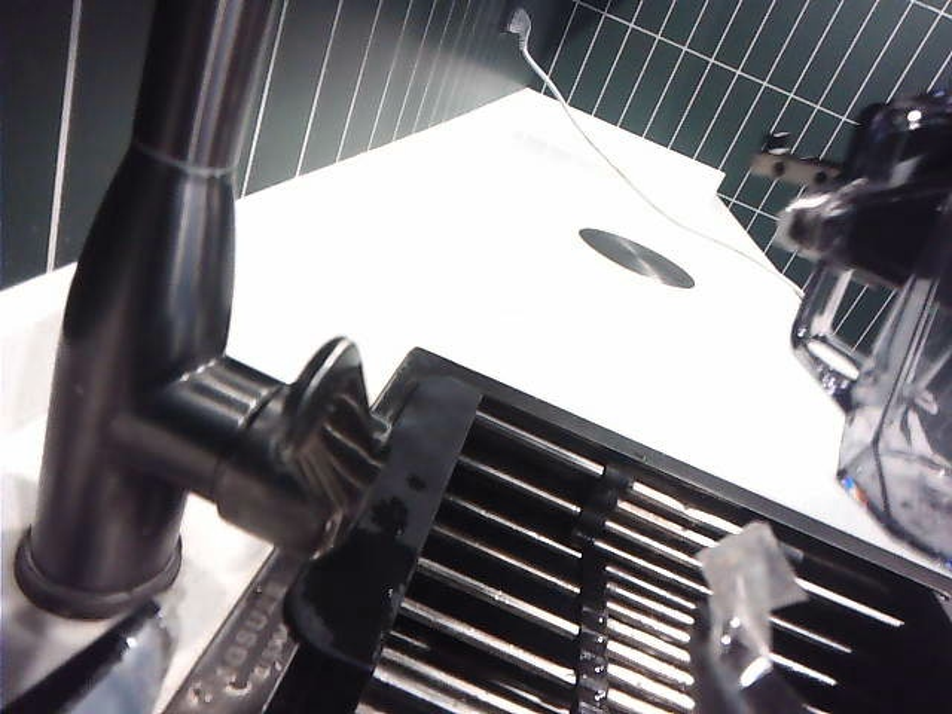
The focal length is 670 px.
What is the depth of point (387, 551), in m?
0.266
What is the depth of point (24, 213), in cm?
23.1
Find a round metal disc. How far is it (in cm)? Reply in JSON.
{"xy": [622, 252], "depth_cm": 88.9}
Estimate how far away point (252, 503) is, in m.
0.170
